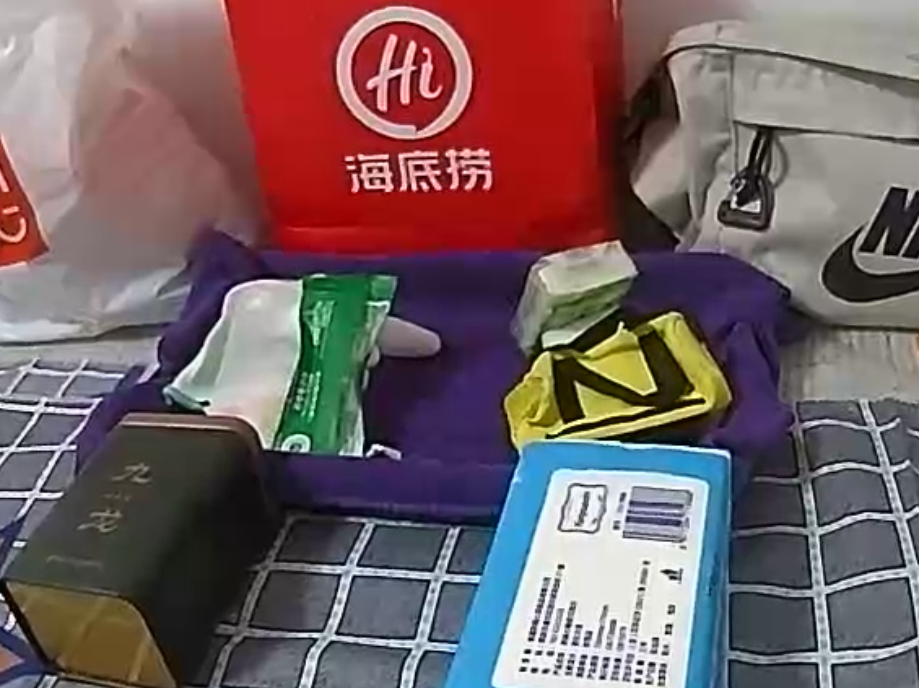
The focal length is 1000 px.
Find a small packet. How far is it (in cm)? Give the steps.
Pixel: (578, 288)
Edge pixels: (518, 310), (634, 275)
Size in pixels = sqrt((634 - 518)**2 + (310 - 275)**2) = 121 px
Actual size ~ 6.6 cm
Distance = focal length * actual size / size in pixels = 1000 * 6.6 / 121 = 54.5 cm
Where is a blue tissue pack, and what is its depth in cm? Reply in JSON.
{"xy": [594, 638], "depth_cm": 34.3}
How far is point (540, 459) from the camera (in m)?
0.422
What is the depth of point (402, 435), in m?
0.531
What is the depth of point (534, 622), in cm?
35.0
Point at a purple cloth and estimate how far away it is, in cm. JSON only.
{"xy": [472, 418], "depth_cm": 53.8}
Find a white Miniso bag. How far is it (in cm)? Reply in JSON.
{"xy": [17, 126], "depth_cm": 51.0}
